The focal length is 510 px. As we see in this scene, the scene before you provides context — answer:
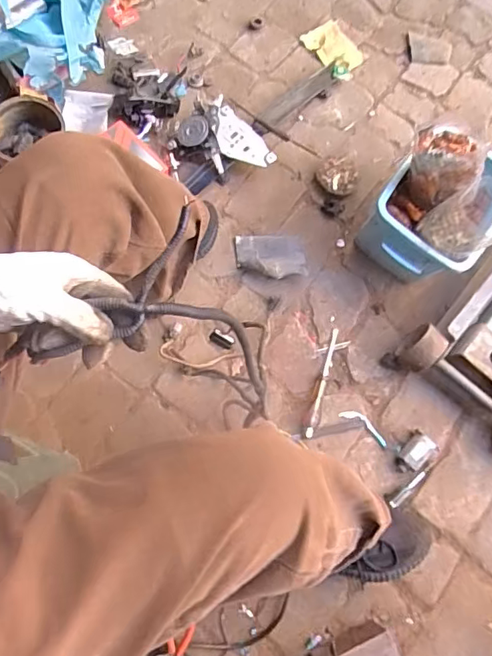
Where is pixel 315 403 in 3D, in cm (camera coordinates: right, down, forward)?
(11.6, 12.8, 97.5)

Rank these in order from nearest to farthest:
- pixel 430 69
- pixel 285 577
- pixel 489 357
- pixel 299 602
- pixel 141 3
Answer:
pixel 285 577, pixel 299 602, pixel 489 357, pixel 141 3, pixel 430 69

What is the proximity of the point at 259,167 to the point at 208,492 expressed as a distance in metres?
0.775

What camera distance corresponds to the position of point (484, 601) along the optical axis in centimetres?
94.2

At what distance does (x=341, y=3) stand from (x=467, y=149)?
653 mm

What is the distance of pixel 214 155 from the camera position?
102.7 centimetres

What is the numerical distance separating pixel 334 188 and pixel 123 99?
486mm

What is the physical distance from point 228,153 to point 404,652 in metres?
0.922

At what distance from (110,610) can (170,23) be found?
3.861 ft

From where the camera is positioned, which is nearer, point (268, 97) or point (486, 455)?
point (486, 455)

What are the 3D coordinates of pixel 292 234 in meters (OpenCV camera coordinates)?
(0.087, -0.198, 1.051)

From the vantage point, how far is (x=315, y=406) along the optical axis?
972mm

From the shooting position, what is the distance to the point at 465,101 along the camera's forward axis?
1.235 metres

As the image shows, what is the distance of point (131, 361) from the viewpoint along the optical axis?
0.911 m

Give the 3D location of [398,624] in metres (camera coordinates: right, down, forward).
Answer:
(0.230, 0.465, 0.929)

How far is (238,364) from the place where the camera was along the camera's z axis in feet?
3.167

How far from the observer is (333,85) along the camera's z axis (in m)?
1.147

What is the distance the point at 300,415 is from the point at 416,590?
0.319 metres

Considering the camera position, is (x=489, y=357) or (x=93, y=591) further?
(x=489, y=357)

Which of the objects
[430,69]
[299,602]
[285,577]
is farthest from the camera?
[430,69]

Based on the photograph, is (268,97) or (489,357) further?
(268,97)

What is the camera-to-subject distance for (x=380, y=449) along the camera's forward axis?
3.234ft

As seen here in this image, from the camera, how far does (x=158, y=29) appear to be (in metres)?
1.099
